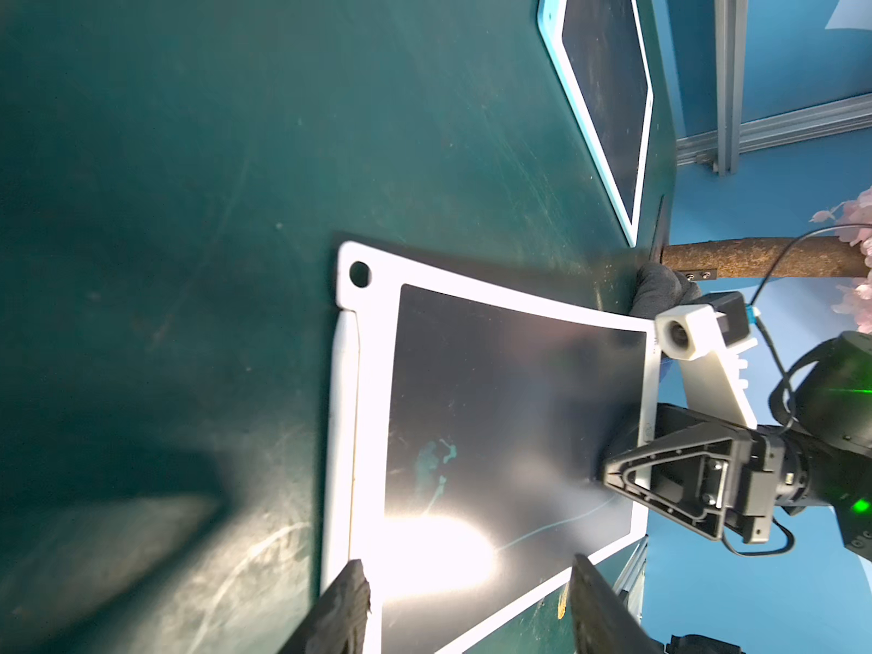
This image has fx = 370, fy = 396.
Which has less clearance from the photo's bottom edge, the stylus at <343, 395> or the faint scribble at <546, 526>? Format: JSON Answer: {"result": "the faint scribble"}
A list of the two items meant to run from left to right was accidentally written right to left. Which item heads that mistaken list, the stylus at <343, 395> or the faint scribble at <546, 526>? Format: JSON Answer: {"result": "the faint scribble"}
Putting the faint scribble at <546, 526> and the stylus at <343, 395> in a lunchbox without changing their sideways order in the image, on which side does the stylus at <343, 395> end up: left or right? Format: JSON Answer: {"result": "left"}
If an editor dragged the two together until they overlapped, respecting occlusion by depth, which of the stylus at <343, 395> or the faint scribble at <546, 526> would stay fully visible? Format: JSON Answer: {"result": "the stylus"}
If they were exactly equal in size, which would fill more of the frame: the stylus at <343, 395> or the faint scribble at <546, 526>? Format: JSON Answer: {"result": "the stylus"}
